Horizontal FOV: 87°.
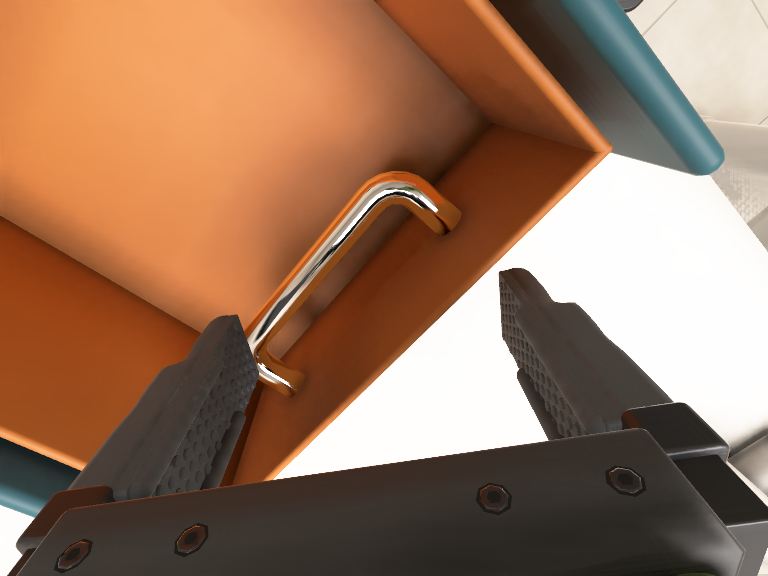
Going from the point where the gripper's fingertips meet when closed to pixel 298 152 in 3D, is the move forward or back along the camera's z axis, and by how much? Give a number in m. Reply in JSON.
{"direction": "forward", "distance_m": 0.038}

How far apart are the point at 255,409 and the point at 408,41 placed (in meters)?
0.192

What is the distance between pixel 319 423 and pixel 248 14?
0.537ft

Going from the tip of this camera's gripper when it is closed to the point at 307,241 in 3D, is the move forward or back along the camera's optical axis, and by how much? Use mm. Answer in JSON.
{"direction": "forward", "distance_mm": 57}

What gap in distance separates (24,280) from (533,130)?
0.720ft

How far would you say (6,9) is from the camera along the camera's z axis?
16.1cm

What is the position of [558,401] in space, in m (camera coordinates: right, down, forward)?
(0.043, 0.028, 0.100)

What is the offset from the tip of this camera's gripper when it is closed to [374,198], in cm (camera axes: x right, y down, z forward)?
(0.1, -4.5, -0.9)

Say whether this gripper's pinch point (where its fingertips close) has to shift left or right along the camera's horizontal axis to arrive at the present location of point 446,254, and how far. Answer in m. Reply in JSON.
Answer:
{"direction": "right", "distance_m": 0.026}

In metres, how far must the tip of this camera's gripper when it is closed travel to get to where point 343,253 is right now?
0.029

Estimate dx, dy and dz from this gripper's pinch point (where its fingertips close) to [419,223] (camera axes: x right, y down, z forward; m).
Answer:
(0.020, -0.043, 0.032)

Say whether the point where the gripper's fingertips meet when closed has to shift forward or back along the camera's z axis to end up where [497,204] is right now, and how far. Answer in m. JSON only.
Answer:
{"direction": "back", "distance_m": 0.020}

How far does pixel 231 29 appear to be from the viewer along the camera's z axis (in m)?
0.168

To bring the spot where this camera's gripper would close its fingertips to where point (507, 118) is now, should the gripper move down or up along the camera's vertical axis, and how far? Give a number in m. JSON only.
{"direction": "up", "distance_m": 0.078}

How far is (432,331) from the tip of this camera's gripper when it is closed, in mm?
108

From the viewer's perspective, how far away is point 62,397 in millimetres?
155

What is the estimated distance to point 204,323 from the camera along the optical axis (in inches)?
9.00

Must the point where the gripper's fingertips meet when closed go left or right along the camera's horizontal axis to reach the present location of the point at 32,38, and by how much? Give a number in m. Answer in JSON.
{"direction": "left", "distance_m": 0.139}

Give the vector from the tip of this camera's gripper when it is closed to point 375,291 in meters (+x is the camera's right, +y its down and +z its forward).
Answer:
(0.001, -0.012, 0.025)

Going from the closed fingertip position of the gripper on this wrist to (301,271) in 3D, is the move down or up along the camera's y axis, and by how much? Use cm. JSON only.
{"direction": "up", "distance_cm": 2.0}
